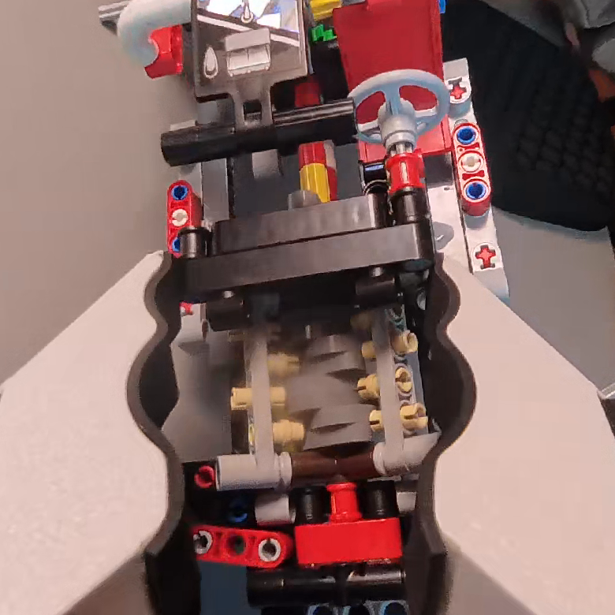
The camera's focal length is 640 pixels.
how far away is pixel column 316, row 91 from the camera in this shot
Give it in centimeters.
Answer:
16.1 centimeters.
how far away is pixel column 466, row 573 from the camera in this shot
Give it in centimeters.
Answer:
6.8 centimeters.
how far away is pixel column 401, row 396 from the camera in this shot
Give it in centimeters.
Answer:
13.8 centimeters.
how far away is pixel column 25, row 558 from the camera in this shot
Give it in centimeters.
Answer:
6.8 centimeters.
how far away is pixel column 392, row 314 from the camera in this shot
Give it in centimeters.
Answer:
14.3 centimeters.
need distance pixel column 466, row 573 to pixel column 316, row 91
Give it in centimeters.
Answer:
12.5 centimeters.
